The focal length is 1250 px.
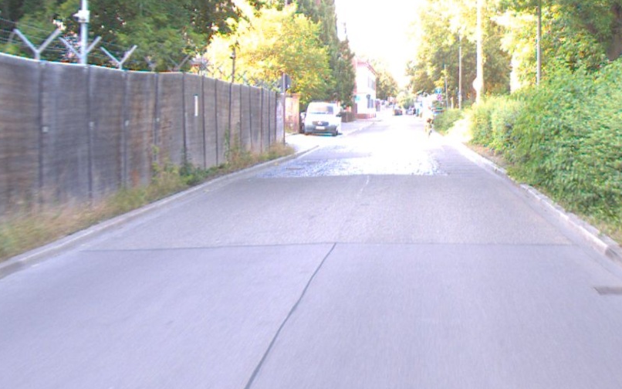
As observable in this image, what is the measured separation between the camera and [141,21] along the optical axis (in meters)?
23.4

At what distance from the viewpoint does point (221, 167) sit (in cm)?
3119

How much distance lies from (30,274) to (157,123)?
34.1 ft

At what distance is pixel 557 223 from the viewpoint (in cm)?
1745

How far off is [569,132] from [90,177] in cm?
713

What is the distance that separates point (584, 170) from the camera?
16.9m

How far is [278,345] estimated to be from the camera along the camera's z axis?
28.1ft

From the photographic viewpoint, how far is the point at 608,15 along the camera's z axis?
40.6 meters

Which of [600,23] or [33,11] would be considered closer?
[33,11]

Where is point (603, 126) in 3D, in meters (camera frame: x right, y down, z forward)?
(3.89, -0.85, 16.35)

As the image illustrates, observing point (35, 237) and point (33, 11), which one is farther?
point (33, 11)

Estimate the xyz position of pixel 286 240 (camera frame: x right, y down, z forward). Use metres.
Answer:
(-0.29, 0.54, 15.64)

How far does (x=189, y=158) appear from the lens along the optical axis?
26057mm

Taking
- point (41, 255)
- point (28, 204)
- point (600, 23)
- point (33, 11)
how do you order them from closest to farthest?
point (41, 255), point (28, 204), point (33, 11), point (600, 23)

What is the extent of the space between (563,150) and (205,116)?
480 inches

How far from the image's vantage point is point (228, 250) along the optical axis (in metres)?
14.9

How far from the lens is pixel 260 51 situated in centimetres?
7549

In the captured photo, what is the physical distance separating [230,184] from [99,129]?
9257mm

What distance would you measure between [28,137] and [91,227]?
2.05 metres

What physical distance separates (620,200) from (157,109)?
10.5 m

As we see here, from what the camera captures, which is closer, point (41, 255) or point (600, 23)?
point (41, 255)

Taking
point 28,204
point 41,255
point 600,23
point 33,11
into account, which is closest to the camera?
point 41,255

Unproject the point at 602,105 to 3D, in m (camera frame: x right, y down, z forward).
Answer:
(3.94, -1.14, 16.61)
